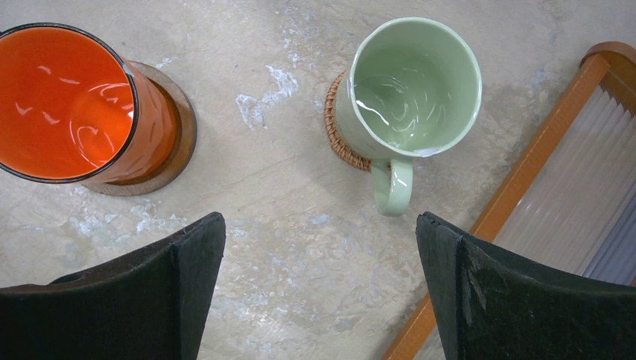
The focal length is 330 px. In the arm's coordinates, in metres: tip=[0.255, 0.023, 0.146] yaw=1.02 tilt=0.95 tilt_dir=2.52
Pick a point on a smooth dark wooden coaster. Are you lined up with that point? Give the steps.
Smooth dark wooden coaster: at (142, 185)
Where the gripper would land if it went straight down: (305, 211)
Error right in the image ~ -0.133 m
Error up in the image ~ 0.022 m
Image right, in the arm's axes = (cos(yaw), sin(yaw)) = (cos(1.02), sin(1.02)) = (0.523, 0.852)
Image up, in the arm's axes = (-sin(yaw), cos(yaw)) = (-0.852, 0.523)
Move = error right * image right + error up * image up = -0.133 * (0.523, 0.852) + 0.022 * (-0.852, 0.523) = (-0.088, -0.102) m
Goal = tip + move = (0.255, 0.023) + (-0.088, -0.102) = (0.167, -0.079) m
Distance to move = sqrt((-0.088)**2 + (-0.102)**2) = 0.135 m
Lined up (within 0.02 m)? 0.135 >= 0.02, so no
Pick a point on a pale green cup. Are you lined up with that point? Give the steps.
Pale green cup: at (409, 89)
Where the gripper would land if it went straight down: (305, 211)
Error right in the image ~ 0.087 m
Error up in the image ~ 0.104 m
Image right, in the arm's axes = (cos(yaw), sin(yaw)) = (cos(1.02), sin(1.02)) = (0.523, 0.852)
Image up, in the arm's axes = (-sin(yaw), cos(yaw)) = (-0.852, 0.523)
Move = error right * image right + error up * image up = 0.087 * (0.523, 0.852) + 0.104 * (-0.852, 0.523) = (-0.043, 0.129) m
Goal = tip + move = (0.255, 0.023) + (-0.043, 0.129) = (0.212, 0.152) m
Distance to move = sqrt((-0.043)**2 + 0.129**2) = 0.136 m
Lined up (within 0.02 m)? 0.136 >= 0.02, so no
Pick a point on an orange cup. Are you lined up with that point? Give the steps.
Orange cup: at (89, 125)
Where the gripper would land if it went straight down: (305, 211)
Error right in the image ~ -0.170 m
Error up in the image ~ 0.068 m
Image right, in the arm's axes = (cos(yaw), sin(yaw)) = (cos(1.02), sin(1.02)) = (0.523, 0.852)
Image up, in the arm's axes = (-sin(yaw), cos(yaw)) = (-0.852, 0.523)
Move = error right * image right + error up * image up = -0.170 * (0.523, 0.852) + 0.068 * (-0.852, 0.523) = (-0.147, -0.109) m
Goal = tip + move = (0.255, 0.023) + (-0.147, -0.109) = (0.108, -0.086) m
Distance to move = sqrt((-0.147)**2 + (-0.109)**2) = 0.183 m
Lined up (within 0.02 m)? 0.183 >= 0.02, so no
